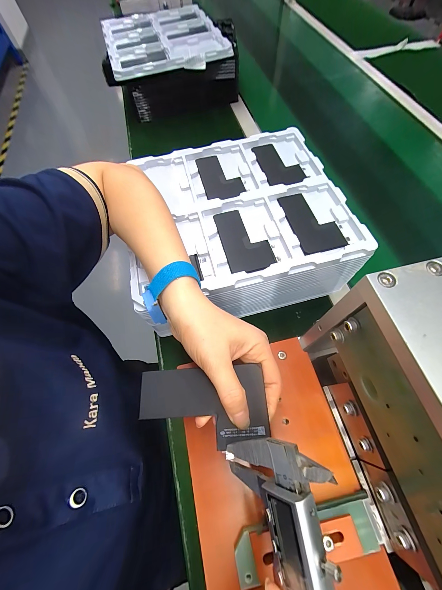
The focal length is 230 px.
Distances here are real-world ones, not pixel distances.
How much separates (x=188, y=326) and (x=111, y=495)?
6.12 inches

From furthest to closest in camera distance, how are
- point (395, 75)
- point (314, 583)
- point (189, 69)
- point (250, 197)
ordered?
point (395, 75) → point (189, 69) → point (250, 197) → point (314, 583)

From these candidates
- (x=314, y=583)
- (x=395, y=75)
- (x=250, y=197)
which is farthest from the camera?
(x=395, y=75)

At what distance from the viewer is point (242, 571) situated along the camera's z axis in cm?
17.2

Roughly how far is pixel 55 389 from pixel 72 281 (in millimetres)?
123

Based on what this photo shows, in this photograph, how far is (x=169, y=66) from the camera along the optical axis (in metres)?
0.51

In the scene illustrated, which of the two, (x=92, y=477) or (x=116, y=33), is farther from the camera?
(x=116, y=33)

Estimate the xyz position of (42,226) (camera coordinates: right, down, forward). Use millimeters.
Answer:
(-161, -62, 207)

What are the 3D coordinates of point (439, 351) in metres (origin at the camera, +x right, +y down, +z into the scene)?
(0.107, 0.027, 0.113)

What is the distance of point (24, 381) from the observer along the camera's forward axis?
0.17 meters

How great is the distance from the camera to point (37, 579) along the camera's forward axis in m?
0.14

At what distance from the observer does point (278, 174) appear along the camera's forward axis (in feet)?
1.21

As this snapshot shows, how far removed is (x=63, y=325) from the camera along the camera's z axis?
0.23 metres

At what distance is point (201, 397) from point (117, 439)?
92 mm

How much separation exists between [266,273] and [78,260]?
217 millimetres

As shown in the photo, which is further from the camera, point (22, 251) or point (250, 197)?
point (250, 197)

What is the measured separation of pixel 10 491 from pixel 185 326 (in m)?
0.15

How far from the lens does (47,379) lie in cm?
18.4

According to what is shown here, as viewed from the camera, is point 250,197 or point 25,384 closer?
point 25,384

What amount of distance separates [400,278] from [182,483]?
332 millimetres

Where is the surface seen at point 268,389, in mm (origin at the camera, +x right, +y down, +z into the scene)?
(40, 79, 192)

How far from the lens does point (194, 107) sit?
709mm

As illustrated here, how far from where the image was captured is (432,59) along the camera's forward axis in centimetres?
70.7
